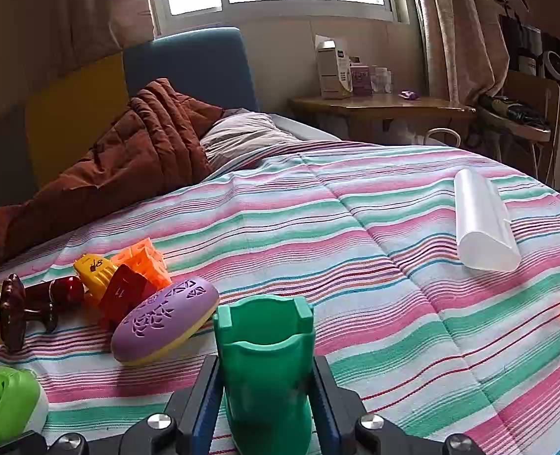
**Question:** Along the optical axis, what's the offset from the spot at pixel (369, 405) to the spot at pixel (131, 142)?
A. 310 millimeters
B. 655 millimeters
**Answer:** A. 310 millimeters

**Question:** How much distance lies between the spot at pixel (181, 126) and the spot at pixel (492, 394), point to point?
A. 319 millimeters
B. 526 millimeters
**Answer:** B. 526 millimeters

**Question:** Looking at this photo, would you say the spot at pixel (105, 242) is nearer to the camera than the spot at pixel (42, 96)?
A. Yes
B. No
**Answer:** A. Yes

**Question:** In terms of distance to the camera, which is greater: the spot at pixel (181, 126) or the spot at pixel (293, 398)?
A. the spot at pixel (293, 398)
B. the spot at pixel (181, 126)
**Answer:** B. the spot at pixel (181, 126)

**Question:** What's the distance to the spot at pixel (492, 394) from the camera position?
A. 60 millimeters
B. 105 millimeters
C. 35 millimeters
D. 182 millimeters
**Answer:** B. 105 millimeters

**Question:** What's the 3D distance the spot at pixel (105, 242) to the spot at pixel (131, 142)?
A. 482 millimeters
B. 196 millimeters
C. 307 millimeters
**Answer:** B. 196 millimeters

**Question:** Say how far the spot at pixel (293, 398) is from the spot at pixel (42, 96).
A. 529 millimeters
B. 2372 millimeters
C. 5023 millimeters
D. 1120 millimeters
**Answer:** D. 1120 millimeters

